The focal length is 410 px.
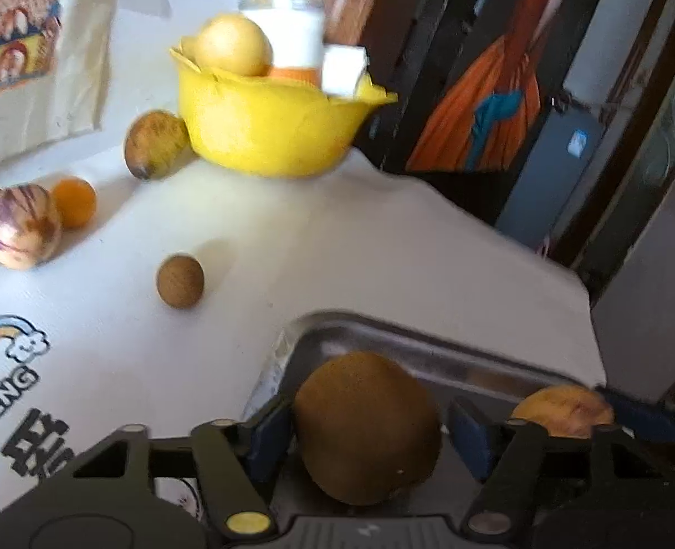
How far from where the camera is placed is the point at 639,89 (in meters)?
1.578

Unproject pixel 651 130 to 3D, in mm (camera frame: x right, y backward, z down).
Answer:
(1608, -1588, -797)

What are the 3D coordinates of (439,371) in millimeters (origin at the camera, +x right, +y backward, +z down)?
(56, -216, 53)

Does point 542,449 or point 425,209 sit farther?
point 425,209

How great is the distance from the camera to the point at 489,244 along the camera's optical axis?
0.400 m

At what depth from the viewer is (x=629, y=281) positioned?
3.924 feet

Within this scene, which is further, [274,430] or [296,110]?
[296,110]

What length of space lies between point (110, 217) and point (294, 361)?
0.171m

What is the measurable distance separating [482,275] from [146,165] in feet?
0.962

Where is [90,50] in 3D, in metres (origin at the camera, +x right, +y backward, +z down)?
(-0.202, -0.252, -0.183)

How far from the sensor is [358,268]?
29.2 centimetres

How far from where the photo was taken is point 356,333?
21.9 cm

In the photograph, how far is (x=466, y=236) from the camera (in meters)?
0.397

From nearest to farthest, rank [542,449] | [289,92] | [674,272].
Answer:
[542,449] < [289,92] < [674,272]

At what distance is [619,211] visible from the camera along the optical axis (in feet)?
5.931

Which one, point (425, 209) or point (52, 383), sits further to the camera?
point (425, 209)

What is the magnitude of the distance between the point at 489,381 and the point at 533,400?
1.87 inches

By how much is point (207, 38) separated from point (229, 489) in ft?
0.948

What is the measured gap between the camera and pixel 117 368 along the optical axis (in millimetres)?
166

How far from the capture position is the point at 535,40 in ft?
2.648

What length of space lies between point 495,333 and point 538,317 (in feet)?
0.220

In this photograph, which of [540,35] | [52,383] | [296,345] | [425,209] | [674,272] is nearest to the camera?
[52,383]

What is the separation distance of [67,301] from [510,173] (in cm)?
130.4
